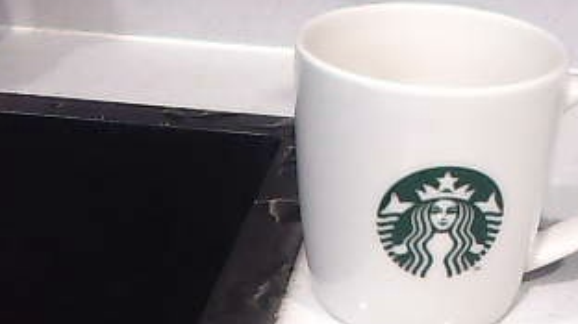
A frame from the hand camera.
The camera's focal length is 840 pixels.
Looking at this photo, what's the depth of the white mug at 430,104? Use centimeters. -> 23.4 cm.
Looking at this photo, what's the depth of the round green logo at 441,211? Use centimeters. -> 25.4 cm.
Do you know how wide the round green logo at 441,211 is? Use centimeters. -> 3.8 cm.
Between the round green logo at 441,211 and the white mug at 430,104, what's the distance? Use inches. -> 1.4 in.
